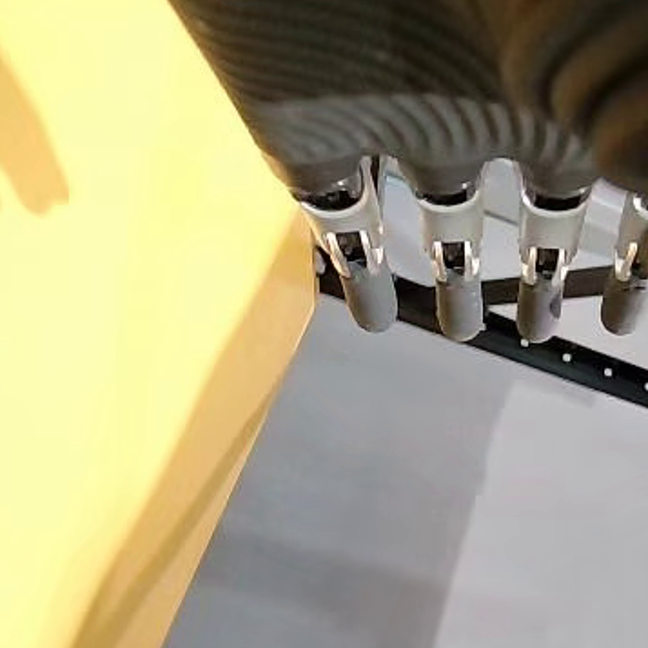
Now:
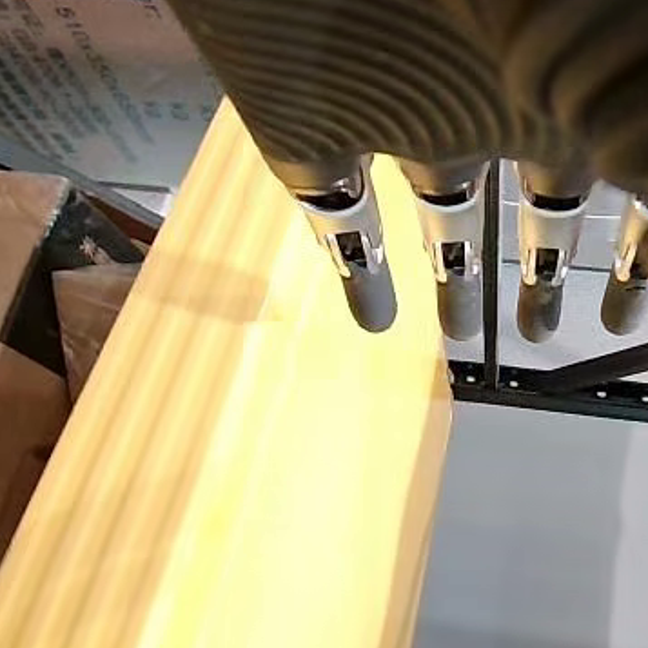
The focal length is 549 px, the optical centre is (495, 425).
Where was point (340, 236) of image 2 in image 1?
on the gripper
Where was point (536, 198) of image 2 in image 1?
on the gripper
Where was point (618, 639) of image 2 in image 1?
[455, 582]
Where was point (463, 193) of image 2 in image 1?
on the gripper
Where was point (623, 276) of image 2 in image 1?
on the gripper
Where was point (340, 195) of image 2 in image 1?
on the gripper
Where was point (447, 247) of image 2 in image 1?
on the gripper
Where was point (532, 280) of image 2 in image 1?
on the gripper
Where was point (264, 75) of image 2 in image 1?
on the gripper
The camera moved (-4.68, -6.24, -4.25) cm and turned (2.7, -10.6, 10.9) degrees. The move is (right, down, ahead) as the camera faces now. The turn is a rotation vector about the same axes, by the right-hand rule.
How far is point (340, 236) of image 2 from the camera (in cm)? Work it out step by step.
Match in image 1: it moves with the camera, so can't triangulate
Estimated depth ≈ 12.1 cm
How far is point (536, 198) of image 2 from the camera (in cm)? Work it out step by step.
Match in image 1: it moves with the camera, so can't triangulate
Estimated depth ≈ 12.0 cm
